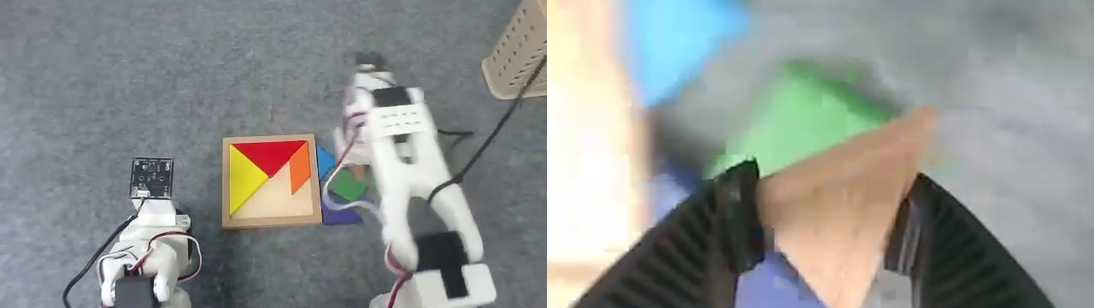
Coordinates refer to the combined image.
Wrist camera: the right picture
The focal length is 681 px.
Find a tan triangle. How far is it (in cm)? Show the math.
Pixel: (843, 195)
Edges: (779, 170), (894, 219)
Size in the image = √((894 - 779)² + (219 - 170)²) = 125 px
Real size ≈ 2.1 cm
Distance from the camera = focal length · real size / size in the image = 681 · 2.1 / 125 = 11.4 cm
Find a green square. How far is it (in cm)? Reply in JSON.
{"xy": [795, 121], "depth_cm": 15.5}
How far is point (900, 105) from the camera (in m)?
0.162
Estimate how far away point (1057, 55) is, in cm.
15.6
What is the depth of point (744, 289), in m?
0.171
